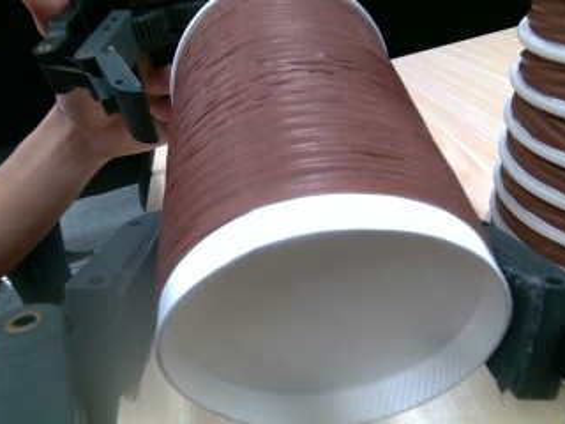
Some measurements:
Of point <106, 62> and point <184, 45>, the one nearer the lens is point <184, 45>.
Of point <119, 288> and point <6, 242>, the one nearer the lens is point <119, 288>.
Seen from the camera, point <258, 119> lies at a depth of 69 millimeters.
